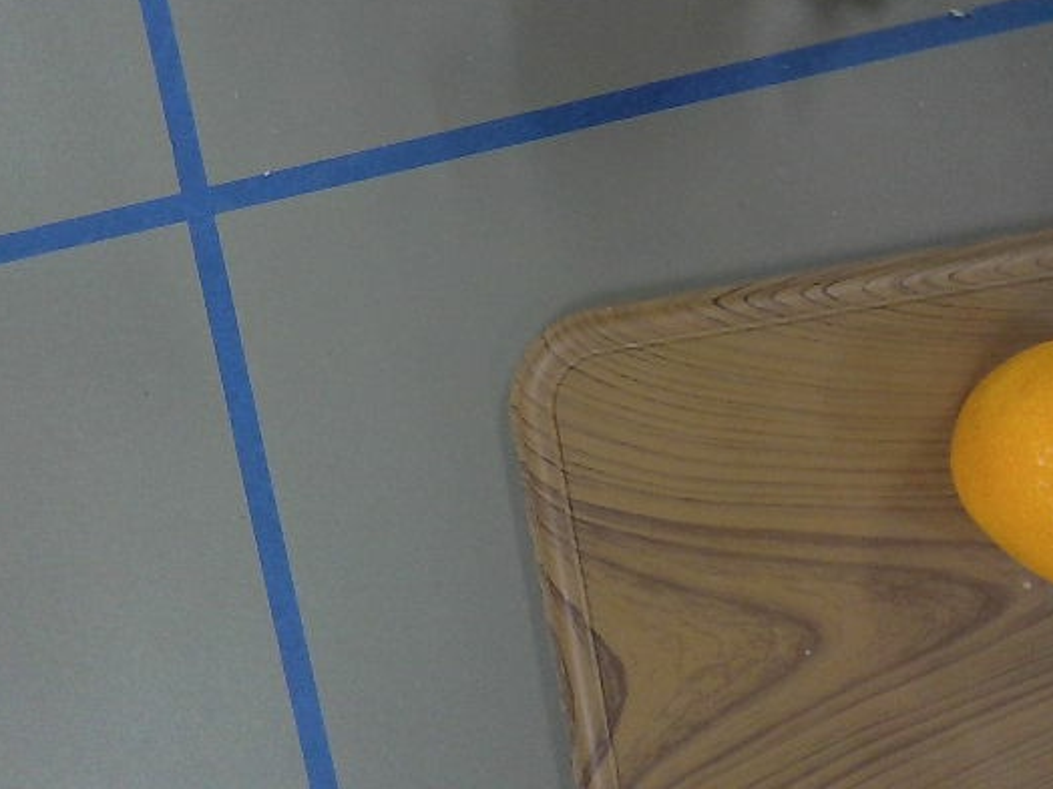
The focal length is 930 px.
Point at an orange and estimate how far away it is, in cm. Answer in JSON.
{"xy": [1039, 468], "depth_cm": 25.1}
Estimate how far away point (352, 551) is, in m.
0.328
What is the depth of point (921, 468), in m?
0.298
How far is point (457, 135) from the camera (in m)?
0.323
